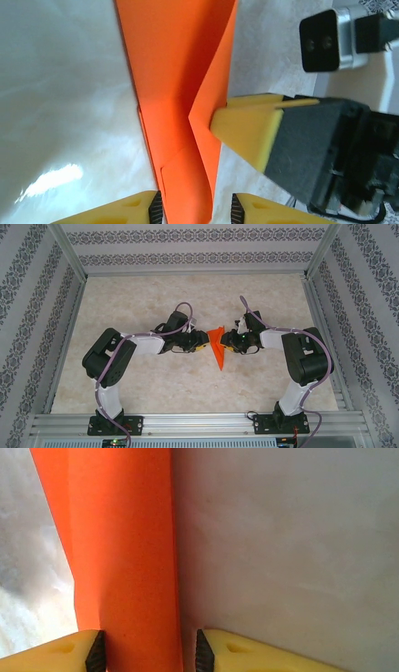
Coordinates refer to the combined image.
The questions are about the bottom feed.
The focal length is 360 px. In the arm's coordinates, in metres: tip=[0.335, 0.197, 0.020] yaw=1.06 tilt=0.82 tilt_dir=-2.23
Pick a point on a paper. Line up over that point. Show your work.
Paper: pixel (122, 470)
Where the gripper would land: (151, 647)
Offset right in the image: about 0.000 m
Offset up in the image: about 0.048 m
Image right, in the arm's axes = (cos(yaw), sin(yaw)) = (cos(1.06), sin(1.06)) = (0.489, 0.872)
Image up, in the arm's axes = (-sin(yaw), cos(yaw)) = (-0.872, 0.489)
Move = offset right * image right + offset up * image up = 0.000 * (0.489, 0.872) + 0.048 * (-0.872, 0.489) = (-0.042, 0.023) m
Goal = tip + move = (0.335, 0.197) + (-0.042, 0.023) = (0.293, 0.220) m
Length of the move = sqrt((-0.042)^2 + 0.023^2) = 0.048 m
Lined up already (within 0.02 m)? 0.048 >= 0.02, so no
